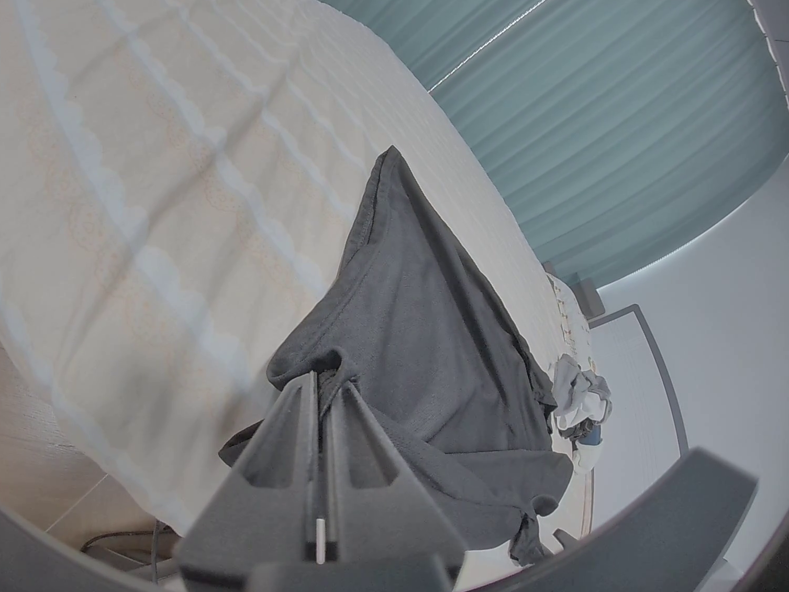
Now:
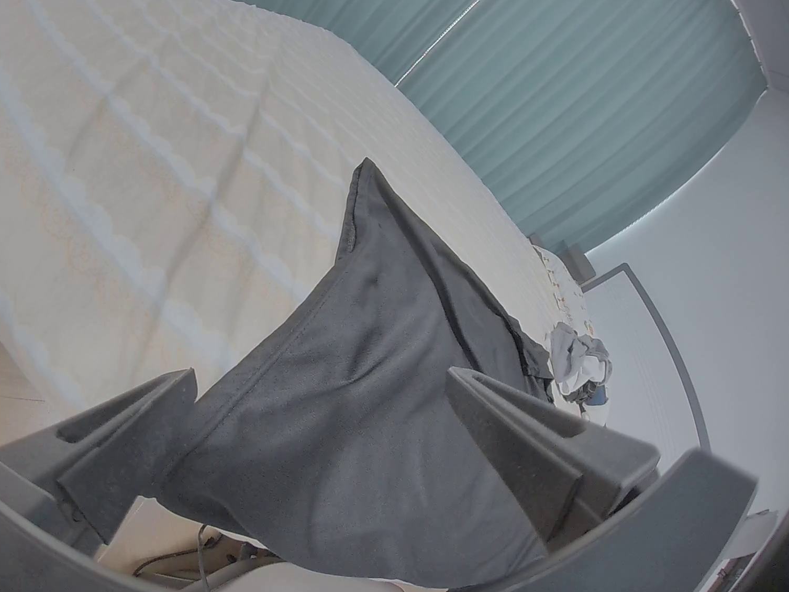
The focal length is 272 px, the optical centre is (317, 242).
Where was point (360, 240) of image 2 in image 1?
[381, 229]
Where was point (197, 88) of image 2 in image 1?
[223, 46]
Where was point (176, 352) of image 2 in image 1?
[142, 308]
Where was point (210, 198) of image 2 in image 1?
[216, 149]
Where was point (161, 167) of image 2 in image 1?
[169, 109]
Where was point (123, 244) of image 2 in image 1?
[108, 177]
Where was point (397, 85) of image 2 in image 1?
[429, 91]
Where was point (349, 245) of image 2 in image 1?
[365, 231]
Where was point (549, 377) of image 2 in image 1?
[552, 405]
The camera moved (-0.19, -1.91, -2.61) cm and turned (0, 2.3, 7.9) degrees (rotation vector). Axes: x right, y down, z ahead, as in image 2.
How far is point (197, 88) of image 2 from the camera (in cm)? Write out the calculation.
In image 1: (223, 46)
Lens distortion: too large to triangulate
Depth ≈ 25.3 cm
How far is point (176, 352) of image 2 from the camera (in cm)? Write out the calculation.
In image 1: (142, 308)
Lens distortion: too large to triangulate
Depth ≈ 13.1 cm
